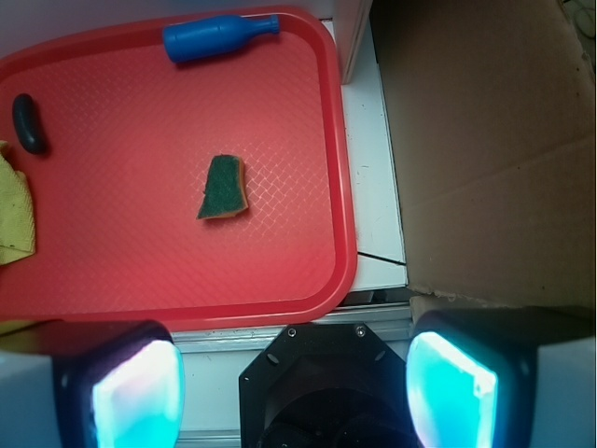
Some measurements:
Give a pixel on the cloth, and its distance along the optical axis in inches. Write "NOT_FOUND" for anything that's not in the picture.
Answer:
x=14, y=214, 11.5 in
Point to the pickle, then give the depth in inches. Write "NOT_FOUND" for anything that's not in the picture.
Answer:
x=29, y=122, 11.8 in
